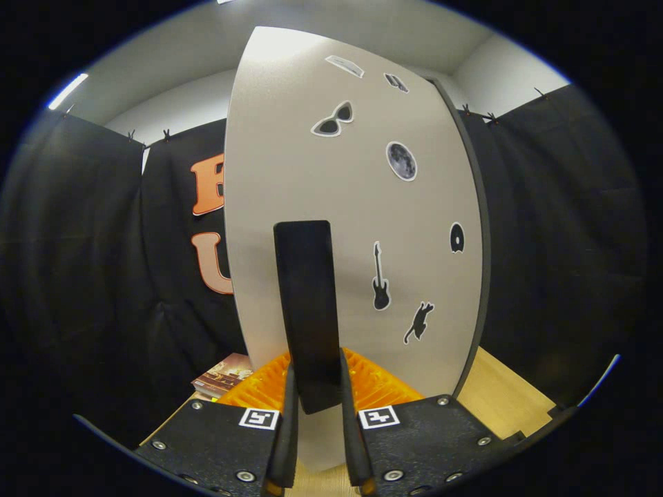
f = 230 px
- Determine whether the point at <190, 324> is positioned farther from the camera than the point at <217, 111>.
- no
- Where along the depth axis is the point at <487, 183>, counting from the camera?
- 0.899 meters
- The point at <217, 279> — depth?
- 0.892 meters
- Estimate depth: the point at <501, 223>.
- 0.874 meters
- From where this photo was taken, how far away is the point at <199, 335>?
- 0.876 meters
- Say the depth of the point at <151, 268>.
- 0.849 meters
